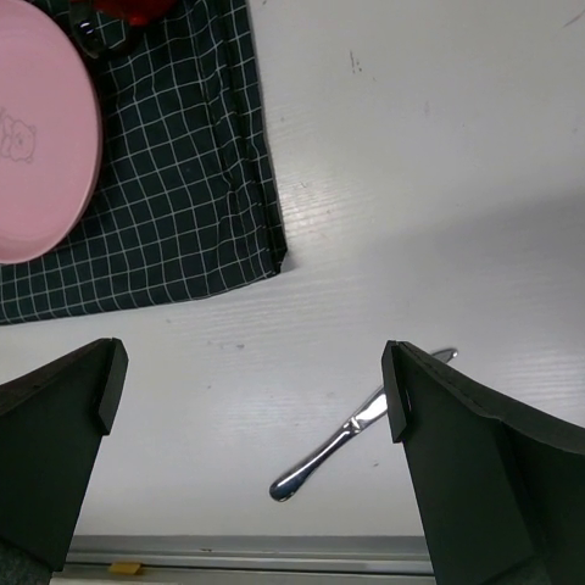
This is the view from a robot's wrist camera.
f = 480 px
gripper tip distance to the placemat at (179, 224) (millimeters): 226
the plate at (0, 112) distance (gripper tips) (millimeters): 359
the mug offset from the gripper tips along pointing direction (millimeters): 261
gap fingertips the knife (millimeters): 221
